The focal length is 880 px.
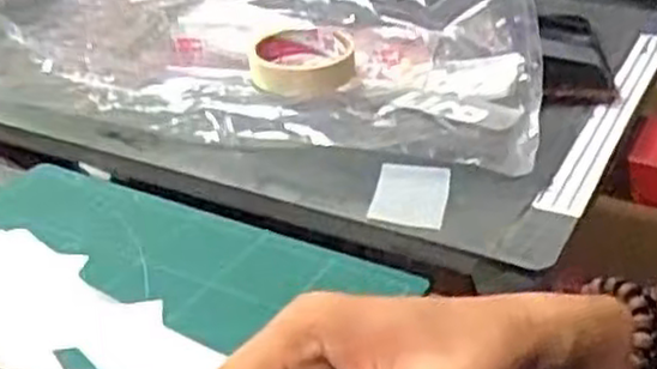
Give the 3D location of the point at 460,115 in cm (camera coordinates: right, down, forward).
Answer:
(10.2, -5.3, 66.7)

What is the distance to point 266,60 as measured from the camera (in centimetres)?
74.9

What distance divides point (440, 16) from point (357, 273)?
38.9 cm

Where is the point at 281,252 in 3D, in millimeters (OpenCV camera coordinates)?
(-28, 40, 518)

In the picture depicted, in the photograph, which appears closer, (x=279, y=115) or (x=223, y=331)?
(x=223, y=331)

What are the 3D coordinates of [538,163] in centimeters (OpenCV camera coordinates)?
(14.5, -1.4, 59.7)

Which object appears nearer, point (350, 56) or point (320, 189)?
point (320, 189)

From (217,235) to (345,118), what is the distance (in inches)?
6.24

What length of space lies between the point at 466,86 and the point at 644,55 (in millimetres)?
170

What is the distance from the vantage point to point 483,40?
775 mm

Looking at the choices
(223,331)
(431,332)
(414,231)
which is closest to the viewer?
(431,332)

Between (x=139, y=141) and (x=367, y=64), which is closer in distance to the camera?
(x=139, y=141)

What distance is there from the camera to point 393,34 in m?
0.820

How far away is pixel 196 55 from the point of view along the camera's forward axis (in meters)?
0.786

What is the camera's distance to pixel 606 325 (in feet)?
1.112

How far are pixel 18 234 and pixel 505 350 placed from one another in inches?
13.56

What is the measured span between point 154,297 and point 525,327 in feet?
0.772

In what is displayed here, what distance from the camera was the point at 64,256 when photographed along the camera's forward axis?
52.0 centimetres

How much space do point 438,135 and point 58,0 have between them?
19.39 inches

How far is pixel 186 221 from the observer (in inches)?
21.50

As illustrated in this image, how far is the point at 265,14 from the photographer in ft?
2.857

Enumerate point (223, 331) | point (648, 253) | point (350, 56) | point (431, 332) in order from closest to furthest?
point (431, 332) → point (223, 331) → point (350, 56) → point (648, 253)

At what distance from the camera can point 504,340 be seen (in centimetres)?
31.1
